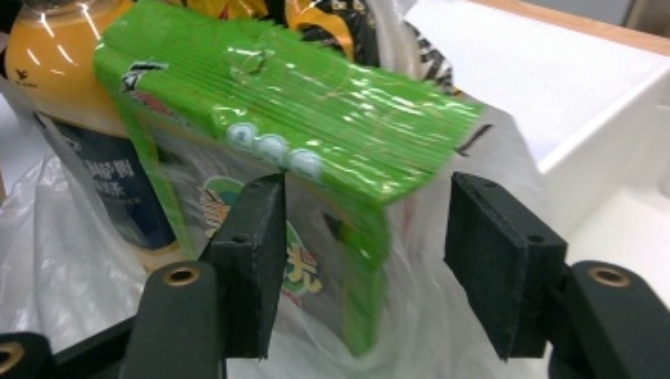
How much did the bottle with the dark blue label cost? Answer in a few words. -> Can't tell from the photo.
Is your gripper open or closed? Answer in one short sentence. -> My gripper is open.
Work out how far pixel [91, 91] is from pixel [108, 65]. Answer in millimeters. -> ~15 mm.
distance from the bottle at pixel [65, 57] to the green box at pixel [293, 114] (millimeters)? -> ~85 mm.
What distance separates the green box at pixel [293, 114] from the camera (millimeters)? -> ~116 mm.
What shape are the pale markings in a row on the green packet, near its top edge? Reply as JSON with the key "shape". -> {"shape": "circle"}
